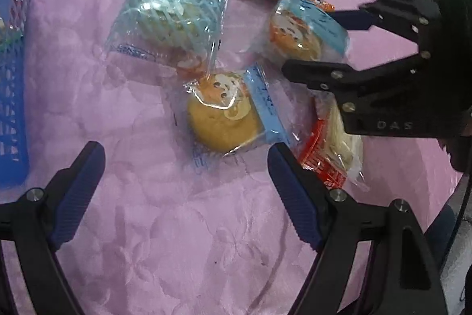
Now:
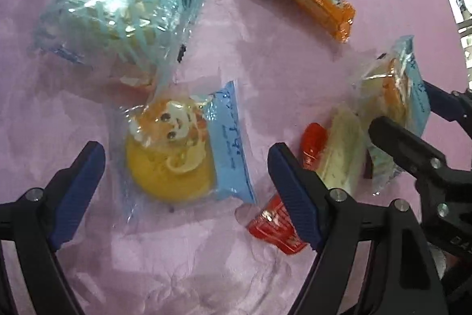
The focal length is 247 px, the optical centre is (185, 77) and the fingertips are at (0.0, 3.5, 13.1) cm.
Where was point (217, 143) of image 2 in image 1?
[257, 98]
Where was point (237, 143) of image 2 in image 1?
[270, 98]
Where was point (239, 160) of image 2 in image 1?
[274, 110]
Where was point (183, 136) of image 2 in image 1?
[232, 95]
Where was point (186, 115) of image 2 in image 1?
[231, 82]
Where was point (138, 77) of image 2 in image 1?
[192, 60]
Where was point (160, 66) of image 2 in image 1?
[207, 52]
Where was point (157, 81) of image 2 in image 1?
[206, 63]
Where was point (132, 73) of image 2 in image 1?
[188, 58]
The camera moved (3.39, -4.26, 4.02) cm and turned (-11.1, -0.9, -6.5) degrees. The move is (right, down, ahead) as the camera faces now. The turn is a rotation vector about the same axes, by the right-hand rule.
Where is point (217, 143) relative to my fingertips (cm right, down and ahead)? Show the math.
Match in image 1: (257, 98)
Lens distortion: small
Corrected for the turn = (257, 98) rotated by (11.1, 0.9, 6.5) degrees = (261, 58)
Disparity in y = 58 − 143 = -85 px
Pixels from centre = 58 − 77 = -19 px
Depth = (focal length × move down − pixels from centre × move ahead) ÷ disparity = (247 × (-4.26) − (-19) × 4.02) ÷ (-85) = (-1052.22 − (-76.38)) ÷ (-85) = -975.84 ÷ (-85) = 11.5 cm
Right of the camera ≈ 1.6 cm
Down from the camera ≈ 3.2 cm
Offset = (right, down, depth) − fingertips = (1.6, 3.2, 11.5) − (0.0, 3.5, 13.1) = (1.6, -0.3, -1.6) cm
Between the fingers? yes
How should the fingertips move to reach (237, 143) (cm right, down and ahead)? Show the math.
Match in image 1: (270, 98)
Lens distortion: small
Corrected for the turn = (270, 98) rotated by (11.1, 0.9, 6.5) degrees = (274, 60)
Disparity in y = 60 − 143 = -83 px
Pixels from centre = 60 − 77 = -17 px
Depth = (focal length × move down − pixels from centre × move ahead) ÷ disparity = (247 × (-4.26) − (-17) × 4.02) ÷ (-83) = (-1052.22 − (-68.34)) ÷ (-83) = -983.88 ÷ (-83) = 11.9 cm
Right of the camera ≈ 2.6 cm
Down from the camera ≈ 3.3 cm
Offset = (right, down, depth) − fingertips = (2.6, 3.3, 11.9) − (0.0, 3.5, 13.1) = (2.6, -0.2, -1.2) cm
Between the fingers? maybe
